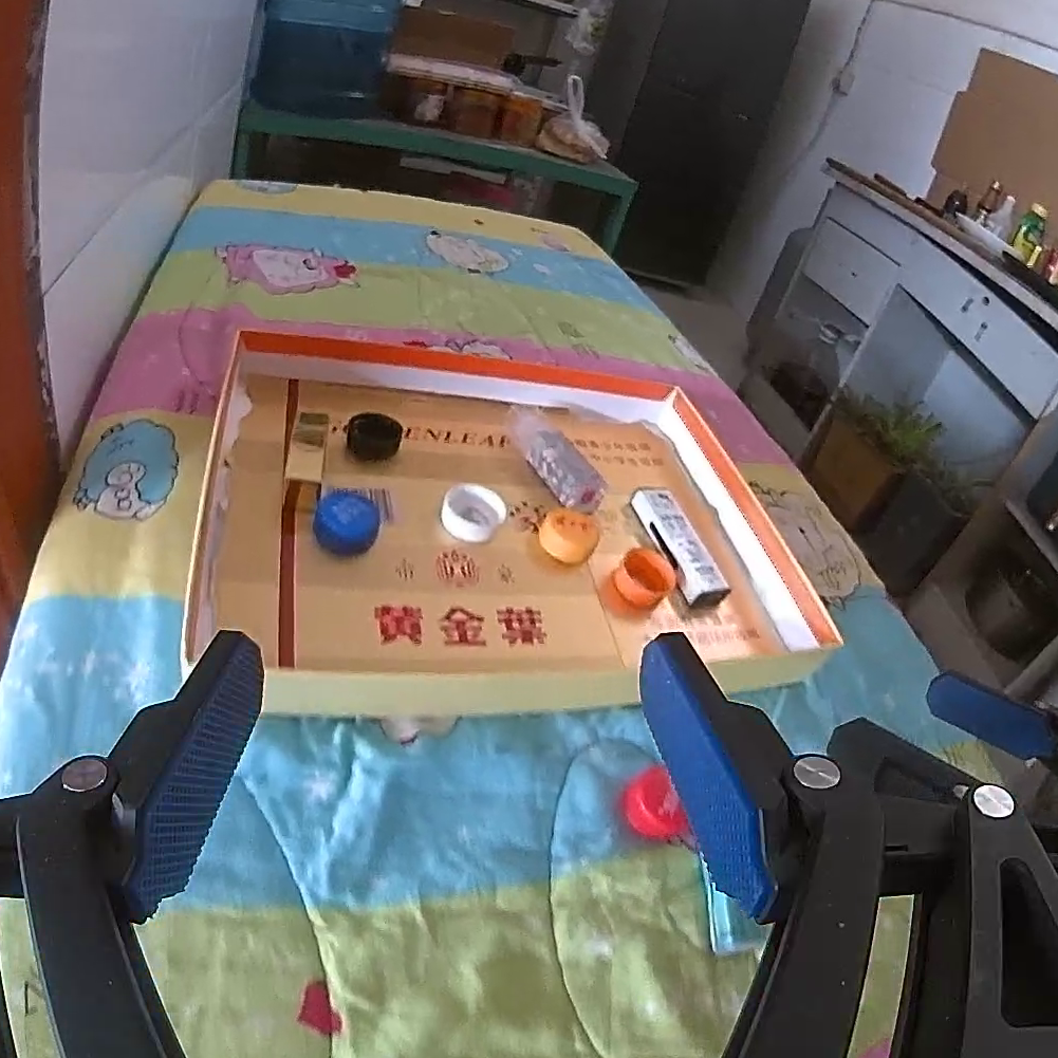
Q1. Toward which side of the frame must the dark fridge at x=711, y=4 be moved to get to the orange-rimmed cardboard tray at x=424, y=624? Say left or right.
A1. left

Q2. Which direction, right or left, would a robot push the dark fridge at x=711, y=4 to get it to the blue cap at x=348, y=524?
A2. left

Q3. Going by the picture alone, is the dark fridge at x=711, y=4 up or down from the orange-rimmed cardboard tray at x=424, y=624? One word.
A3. up

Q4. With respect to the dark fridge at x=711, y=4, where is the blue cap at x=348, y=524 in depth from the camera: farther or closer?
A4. closer

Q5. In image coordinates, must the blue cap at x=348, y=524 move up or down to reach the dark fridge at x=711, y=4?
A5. up

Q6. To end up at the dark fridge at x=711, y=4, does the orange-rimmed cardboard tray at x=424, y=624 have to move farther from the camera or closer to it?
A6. farther

